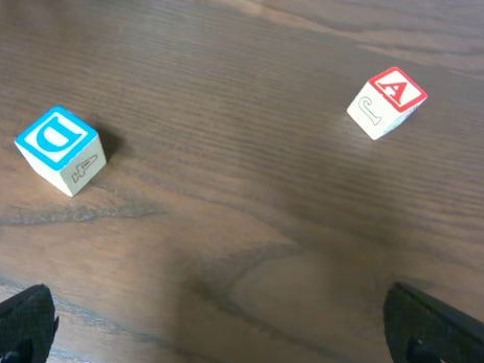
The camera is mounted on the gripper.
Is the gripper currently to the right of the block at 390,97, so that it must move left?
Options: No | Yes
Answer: No
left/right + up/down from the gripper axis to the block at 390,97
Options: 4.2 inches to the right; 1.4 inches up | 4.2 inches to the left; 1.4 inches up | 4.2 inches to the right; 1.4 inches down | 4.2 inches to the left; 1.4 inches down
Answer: 4.2 inches to the right; 1.4 inches up
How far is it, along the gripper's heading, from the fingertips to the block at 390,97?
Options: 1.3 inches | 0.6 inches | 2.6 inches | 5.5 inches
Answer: 5.5 inches
